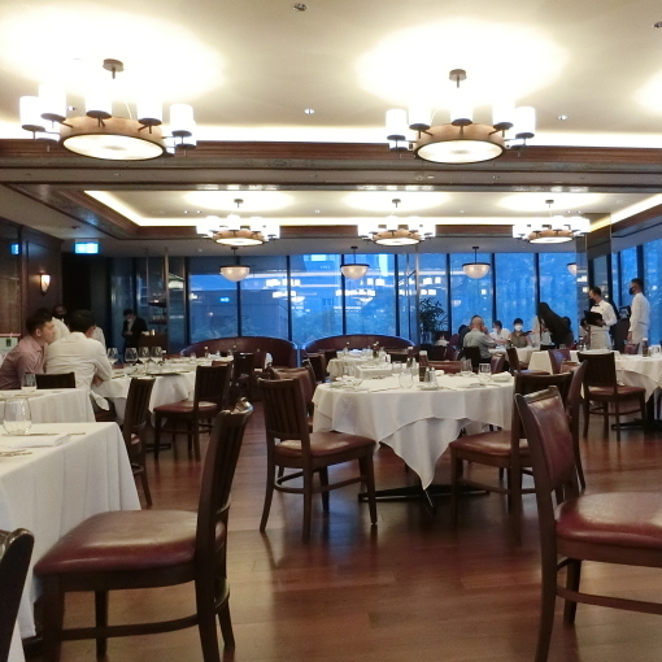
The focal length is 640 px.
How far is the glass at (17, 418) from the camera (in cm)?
229.0
